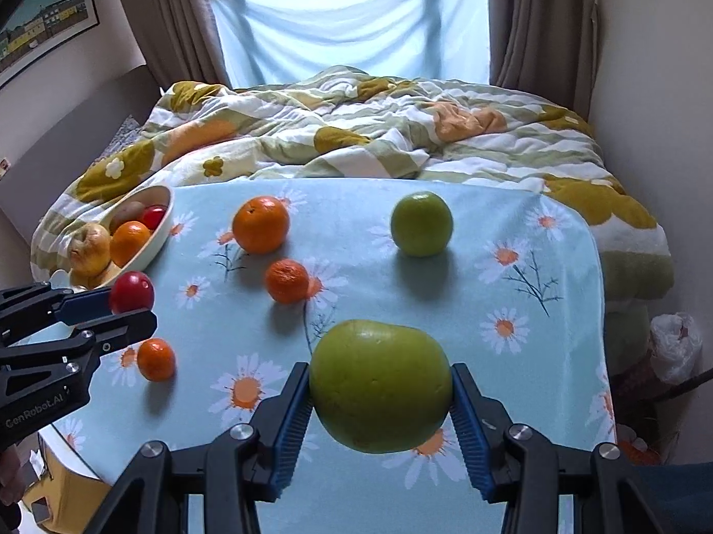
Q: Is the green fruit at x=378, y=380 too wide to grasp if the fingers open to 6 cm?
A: No.
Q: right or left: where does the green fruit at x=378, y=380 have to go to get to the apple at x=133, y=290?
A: Left.
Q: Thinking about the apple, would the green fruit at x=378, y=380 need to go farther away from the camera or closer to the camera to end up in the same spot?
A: Farther.
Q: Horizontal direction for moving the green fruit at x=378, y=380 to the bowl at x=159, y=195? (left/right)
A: Left.
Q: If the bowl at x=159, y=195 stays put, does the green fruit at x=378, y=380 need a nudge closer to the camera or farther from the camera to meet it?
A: Farther.
